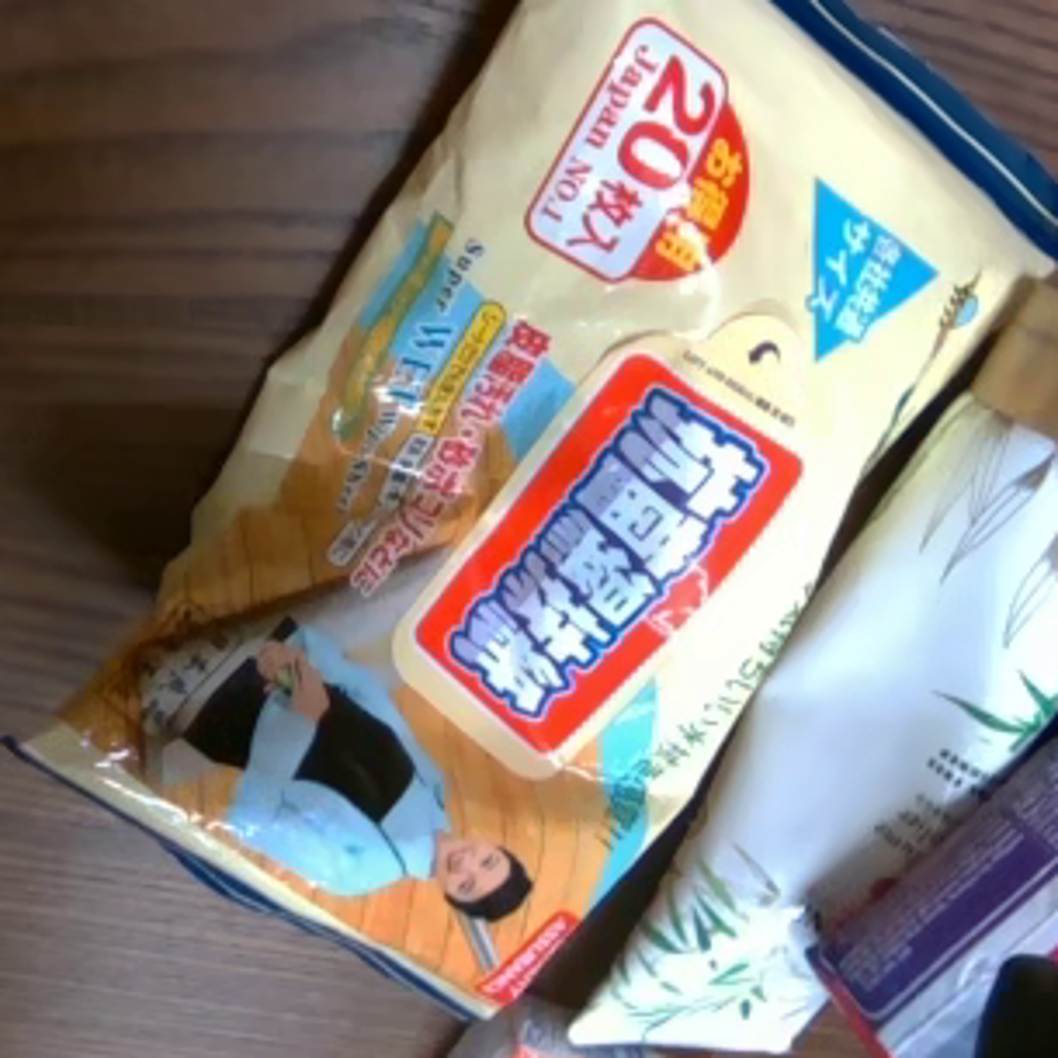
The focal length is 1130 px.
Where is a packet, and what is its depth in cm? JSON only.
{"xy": [712, 234], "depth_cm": 19.3}
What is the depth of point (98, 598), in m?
0.257
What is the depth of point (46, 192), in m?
0.223
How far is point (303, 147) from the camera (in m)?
0.223
